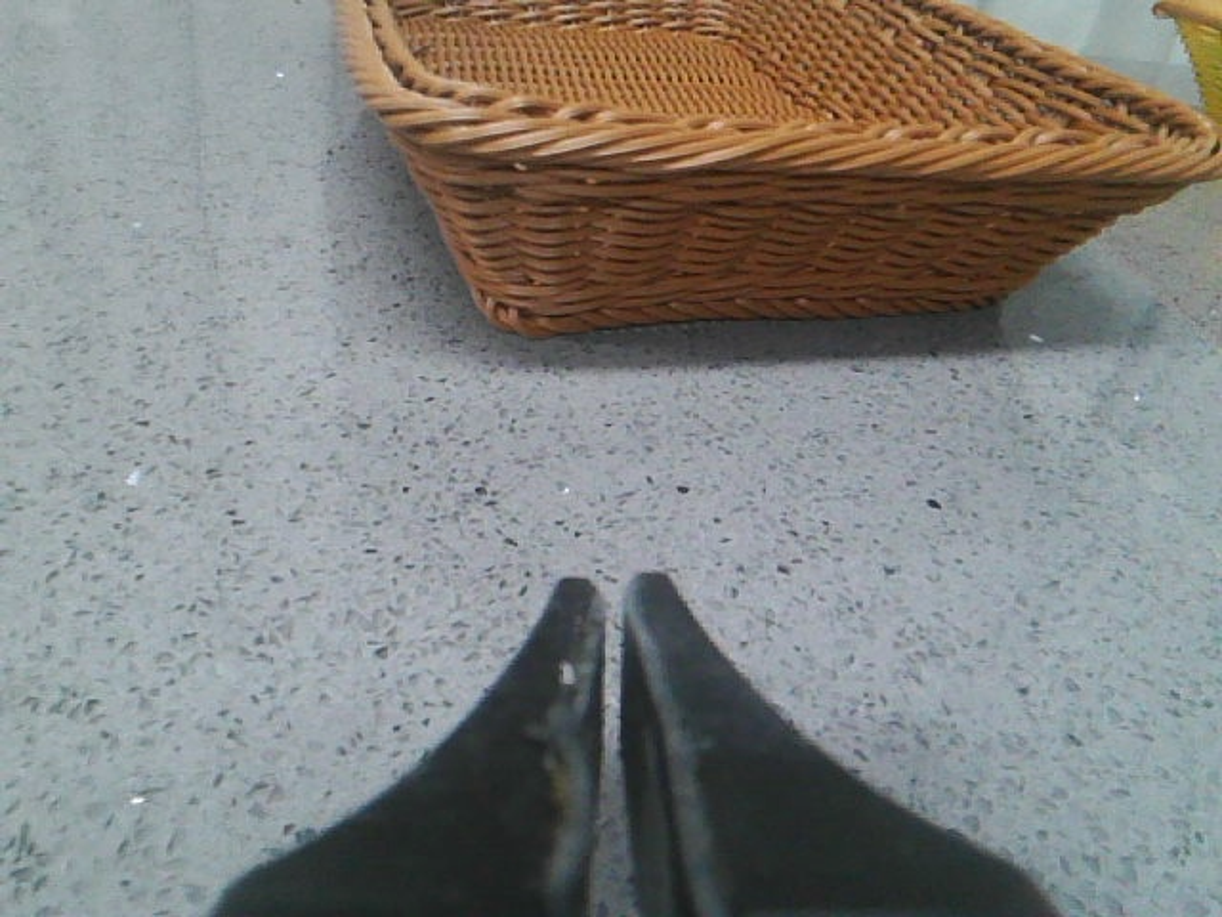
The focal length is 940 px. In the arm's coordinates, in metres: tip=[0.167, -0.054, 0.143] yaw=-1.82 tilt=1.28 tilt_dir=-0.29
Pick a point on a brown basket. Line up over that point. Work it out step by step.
Brown basket: at (625, 161)
Going straight down, the gripper lands at: (567, 846)
Offset right in the picture ≈ 0.000 m
Offset up in the picture ≈ 0.117 m
Picture right, in the arm's axes = (cos(yaw), sin(yaw)) = (cos(-1.82), sin(-1.82)) = (-0.247, -0.969)
Picture up, in the arm's axes = (-sin(yaw), cos(yaw)) = (0.969, -0.247)
Move = offset right × picture right + offset up × picture up = 0.000 × (-0.247, -0.969) + 0.117 × (0.969, -0.247) = (0.113, -0.029) m
Goal = tip + move = (0.167, -0.054) + (0.113, -0.029) = (0.280, -0.083) m
Distance to move = √(0.113² + (-0.029)²) = 0.117 m
Lined up already (within 0.02 m)? 0.117 ≥ 0.02, so no
